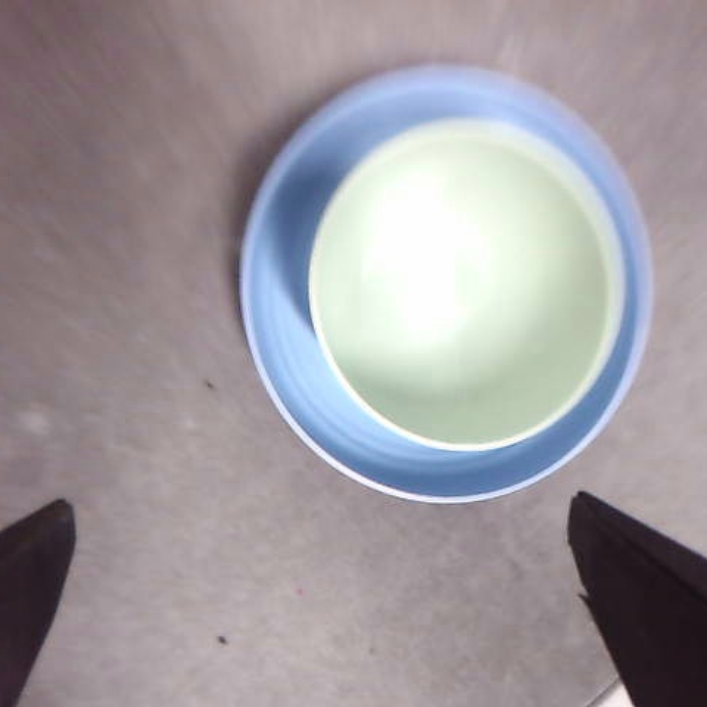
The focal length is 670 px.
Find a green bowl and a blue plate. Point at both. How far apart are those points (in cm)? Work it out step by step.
Green bowl: pixel (466, 286), depth ~ 34.2 cm
Blue plate: pixel (396, 102), depth ~ 33.0 cm
Gap across the image ~ 9.7 cm
Depth gap = 34.2 - 33.0 = 1.2 cm
Total distance = sqrt(gap across the image**2 + depth gap**2) = sqrt(9.7**2 + 1.2**2) = 9.8 cm
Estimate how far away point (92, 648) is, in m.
0.32
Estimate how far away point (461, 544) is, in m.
0.35
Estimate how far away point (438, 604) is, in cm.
34.7
